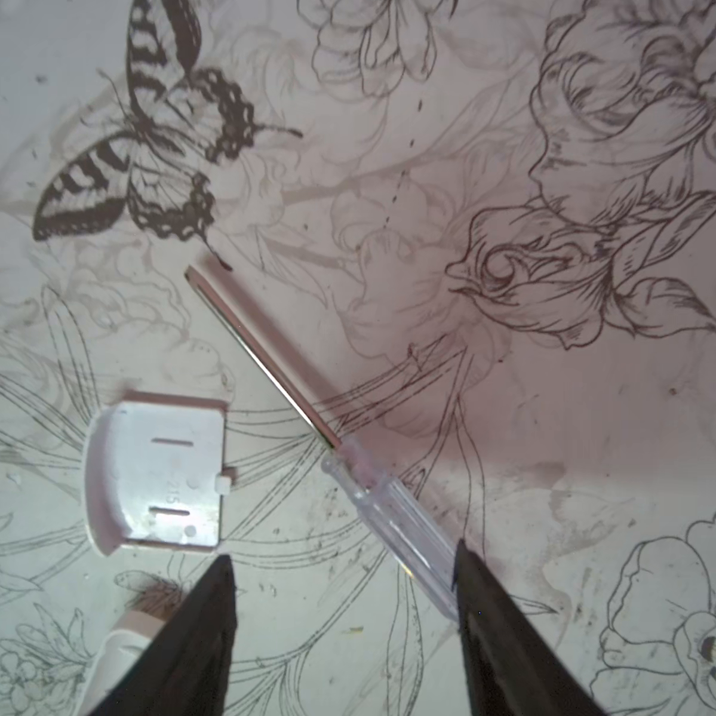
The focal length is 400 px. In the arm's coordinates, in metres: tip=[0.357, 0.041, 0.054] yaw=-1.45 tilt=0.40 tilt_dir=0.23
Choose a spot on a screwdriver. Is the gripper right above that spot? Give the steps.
Screwdriver: pixel (379, 518)
Going straight down, the gripper lands at: (344, 500)
Error right in the image ≈ 0.012 m
Error up in the image ≈ -0.004 m
Image right, in the arm's axes = (cos(yaw), sin(yaw)) = (cos(-1.45), sin(-1.45)) = (0.121, -0.993)
Image up, in the arm's axes = (-sin(yaw), cos(yaw)) = (0.993, 0.121)
Move = error right * image right + error up * image up = 0.012 * (0.121, -0.993) + (-0.004) * (0.993, 0.121) = (-0.003, -0.012) m
Target = tip + move = (0.357, 0.041) + (-0.003, -0.012) = (0.354, 0.029) m
Length of the move = sqrt((-0.003)^2 + (-0.012)^2) = 0.012 m
Lined up (within 0.02 m)? 0.012 < 0.02, so yes
